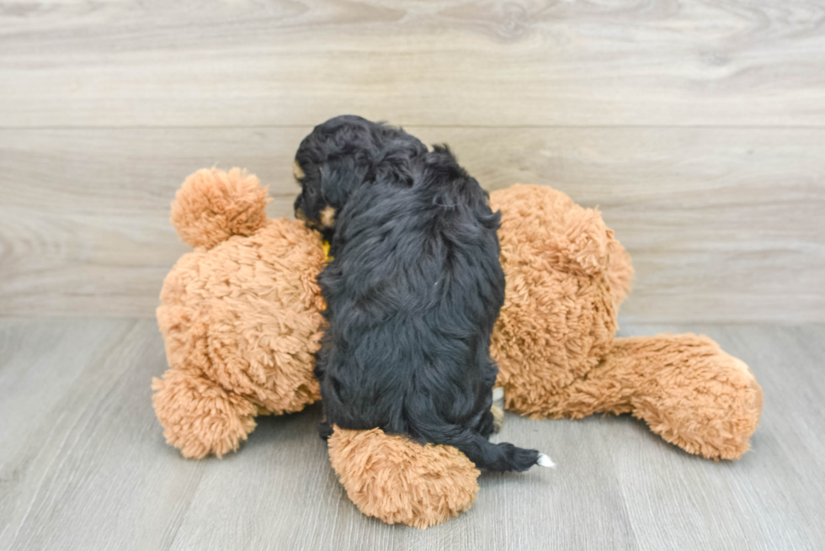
I'm curious how long the brown teddy bear at column 535, row 345 is. In millimetres, please.
Answer:
approx. 442 mm
Can I get the width of the black puppy at column 404, row 288 (millimetres)?
Answer:
approx. 122 mm
how far away is the brown teddy bear at column 535, row 345 from the black puppy at column 404, row 288
In millimetres, please.
Answer:
approx. 138 mm
Not the length, the width: how wide is the brown teddy bear at column 535, row 345 (millimetres)?
Answer:
approx. 251 mm
Find the depth of the brown teddy bear at column 535, row 345. In millimetres, please.
Answer:
approx. 660 mm
Can you tell how far the black puppy at column 404, row 288 is from the camera (millimetres)?
Answer:
approx. 575 mm
